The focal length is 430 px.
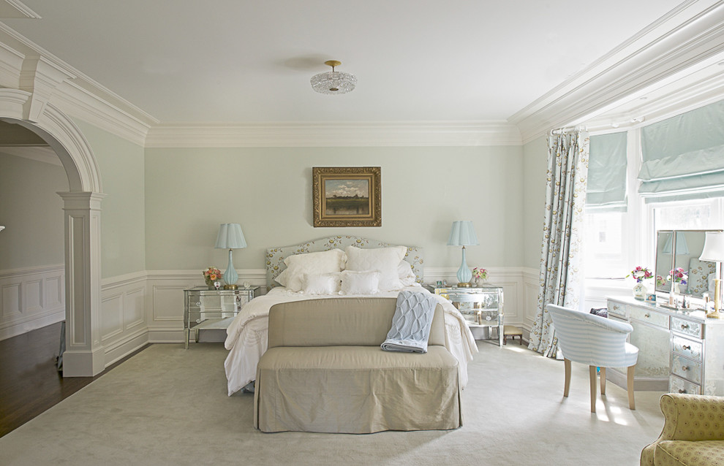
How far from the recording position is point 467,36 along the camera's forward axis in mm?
3078

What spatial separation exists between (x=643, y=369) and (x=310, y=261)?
3.67m

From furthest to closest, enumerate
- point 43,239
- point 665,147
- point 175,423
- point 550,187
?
point 43,239
point 550,187
point 665,147
point 175,423

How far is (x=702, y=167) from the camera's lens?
3662 mm

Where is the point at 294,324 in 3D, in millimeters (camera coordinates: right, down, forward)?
(-543, 736, 3480)

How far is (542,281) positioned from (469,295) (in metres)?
0.86

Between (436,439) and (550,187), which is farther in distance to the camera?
(550,187)

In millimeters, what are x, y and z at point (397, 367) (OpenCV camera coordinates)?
(246, 930, 3008)

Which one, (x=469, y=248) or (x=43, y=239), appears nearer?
(x=469, y=248)

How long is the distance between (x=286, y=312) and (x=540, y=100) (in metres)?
3.44

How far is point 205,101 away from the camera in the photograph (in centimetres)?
458

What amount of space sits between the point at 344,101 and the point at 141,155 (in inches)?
112

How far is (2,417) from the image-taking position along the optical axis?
3359 millimetres

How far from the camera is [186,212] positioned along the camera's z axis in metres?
5.70

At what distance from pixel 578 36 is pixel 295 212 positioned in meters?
3.79

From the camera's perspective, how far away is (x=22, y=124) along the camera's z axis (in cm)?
361

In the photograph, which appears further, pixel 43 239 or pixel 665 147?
pixel 43 239

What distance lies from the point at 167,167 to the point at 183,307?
1.84 meters

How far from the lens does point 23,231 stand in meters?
6.55

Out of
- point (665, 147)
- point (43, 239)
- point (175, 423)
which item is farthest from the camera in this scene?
point (43, 239)

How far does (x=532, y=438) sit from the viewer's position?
2.94 m

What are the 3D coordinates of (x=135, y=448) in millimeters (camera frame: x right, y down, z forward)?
(-1492, 1425, 2861)

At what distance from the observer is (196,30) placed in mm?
2932
